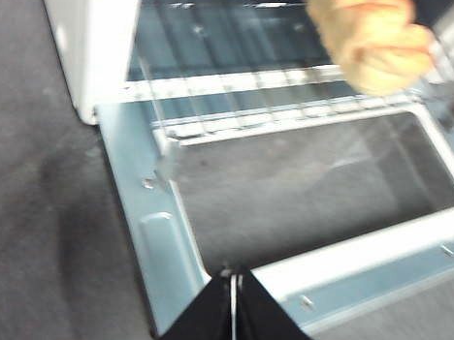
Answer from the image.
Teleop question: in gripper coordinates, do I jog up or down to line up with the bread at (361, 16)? It's up in the gripper's frame.
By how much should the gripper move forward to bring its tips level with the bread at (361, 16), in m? 0.183 meters in the pointing direction.
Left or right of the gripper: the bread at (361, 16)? Right.
